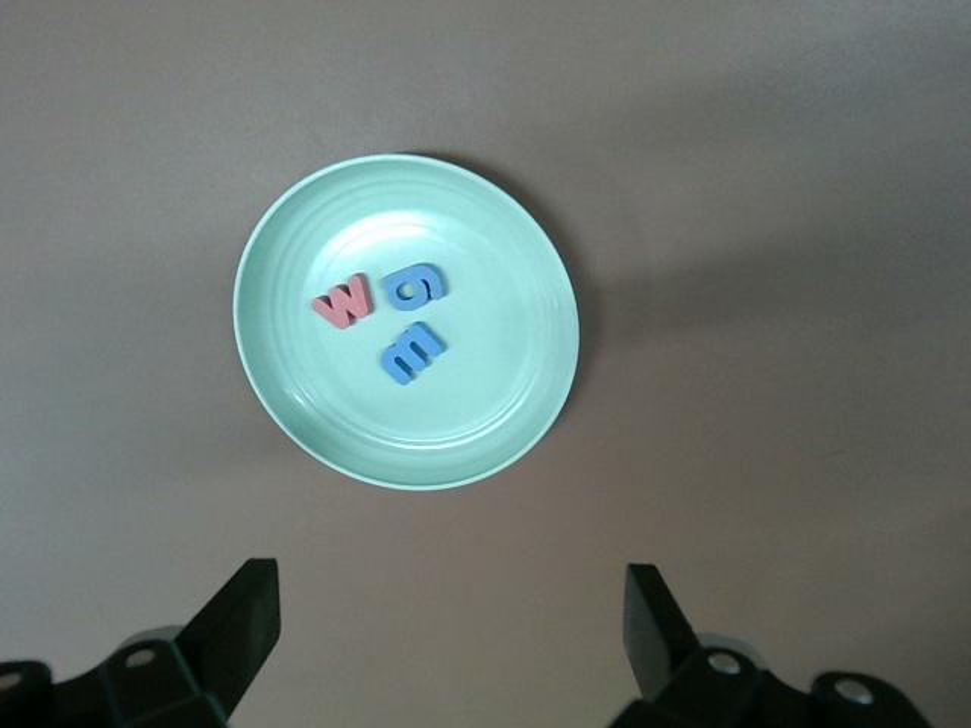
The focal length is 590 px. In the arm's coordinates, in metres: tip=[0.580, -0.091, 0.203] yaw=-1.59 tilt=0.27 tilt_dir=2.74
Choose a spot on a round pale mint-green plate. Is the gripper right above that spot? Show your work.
Round pale mint-green plate: at (372, 216)
Spot straight below the gripper: (507, 362)
Offset right in the picture ≈ -0.075 m
Offset up in the picture ≈ 0.087 m
Picture right, in the arm's axes = (cos(yaw), sin(yaw)) = (cos(-1.59), sin(-1.59)) = (-0.019, -1.000)
Picture up, in the arm's axes = (-sin(yaw), cos(yaw)) = (1.000, -0.019)
Move = offset right × picture right + offset up × picture up = -0.075 × (-0.019, -1.000) + 0.087 × (1.000, -0.019) = (0.088, 0.073) m
Target = tip + move = (0.580, -0.091) + (0.088, 0.073) = (0.668, -0.018) m
Distance to move = √(0.088² + 0.073²) = 0.114 m
Lined up (within 0.02 m)? 0.114 ≥ 0.02, so no
